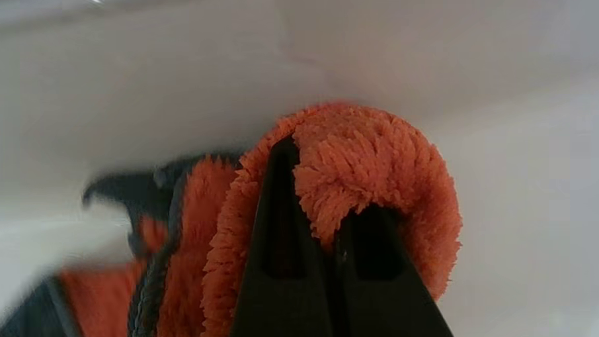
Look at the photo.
[request] What's the camera's distance to the point at (508, 303), in cm?
[reply] 16.4 cm
[request] How far is the point at (125, 75) located from the point at (427, 23), in cm?
[reply] 9.0 cm
[request] For this image, determine the depth of the point at (16, 161). Use cm.
[reply] 14.4 cm
[request] Would you say the point at (201, 26) lies more than 20 cm from where the camera is?
[reply] Nope
[request] Along the viewing direction, how far away is the point at (427, 23), in cm?
[reply] 12.9 cm
[request] The point at (135, 117) is how far from the point at (508, 303), in cm?
[reply] 15.0 cm
